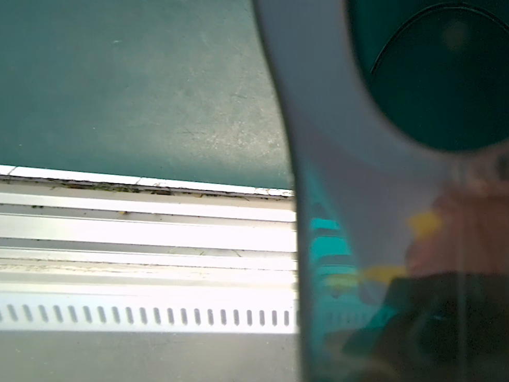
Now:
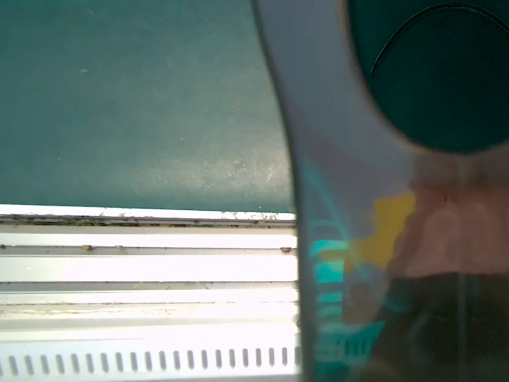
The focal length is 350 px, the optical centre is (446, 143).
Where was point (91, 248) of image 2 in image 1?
[126, 213]
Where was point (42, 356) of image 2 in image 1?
[85, 307]
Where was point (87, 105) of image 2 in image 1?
[120, 76]
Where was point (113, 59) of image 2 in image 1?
[146, 31]
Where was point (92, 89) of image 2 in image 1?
[125, 60]
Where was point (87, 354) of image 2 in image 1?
[127, 308]
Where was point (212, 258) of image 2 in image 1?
[244, 230]
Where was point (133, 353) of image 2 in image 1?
[169, 308]
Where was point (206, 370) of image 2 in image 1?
[237, 327]
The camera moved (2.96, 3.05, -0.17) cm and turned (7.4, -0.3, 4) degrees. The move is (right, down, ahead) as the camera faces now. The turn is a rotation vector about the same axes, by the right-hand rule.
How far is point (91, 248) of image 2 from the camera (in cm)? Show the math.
Same point in image 1: (126, 213)
Lens distortion: small, but non-square pixels can throw off triangulation
Depth by eye ≈ 28.7 cm
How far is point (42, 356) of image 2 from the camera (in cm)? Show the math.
Same point in image 1: (85, 307)
Lens distortion: small, but non-square pixels can throw off triangulation
Depth by eye ≈ 29.4 cm
